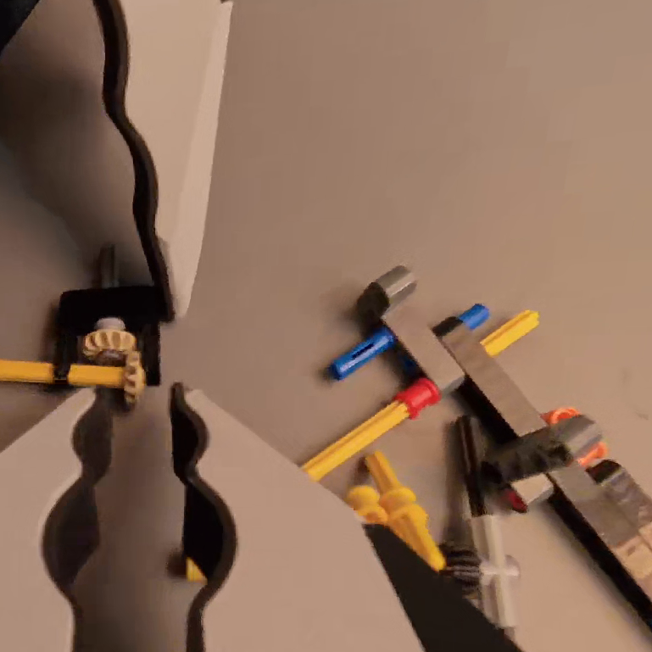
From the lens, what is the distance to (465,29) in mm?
227

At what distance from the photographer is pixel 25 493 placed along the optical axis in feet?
0.290

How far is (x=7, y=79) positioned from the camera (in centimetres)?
18.2

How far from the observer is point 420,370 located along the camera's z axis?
174 millimetres

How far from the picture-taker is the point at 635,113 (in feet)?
0.753

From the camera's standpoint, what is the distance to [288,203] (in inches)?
7.51

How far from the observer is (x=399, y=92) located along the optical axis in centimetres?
21.3
